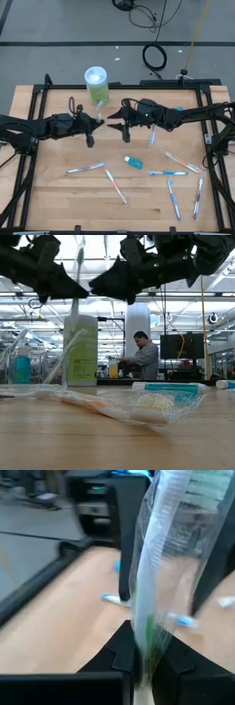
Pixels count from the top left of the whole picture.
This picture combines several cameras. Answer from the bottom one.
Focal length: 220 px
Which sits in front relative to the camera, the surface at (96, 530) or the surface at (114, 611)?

Should be the surface at (96, 530).

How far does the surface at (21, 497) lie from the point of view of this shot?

174.4 inches from the camera.

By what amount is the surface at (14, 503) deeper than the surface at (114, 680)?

Approximately 181.0 inches.

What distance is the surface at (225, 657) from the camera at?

About 12.7 inches.

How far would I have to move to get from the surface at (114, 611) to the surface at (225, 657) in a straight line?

Best guess: 8.1 inches.

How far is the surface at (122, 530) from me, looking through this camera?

About 5.2 inches.

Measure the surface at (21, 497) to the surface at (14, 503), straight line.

Estimated: 12.4 inches.

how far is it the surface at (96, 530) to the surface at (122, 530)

Roughly 2.7 inches in a straight line.

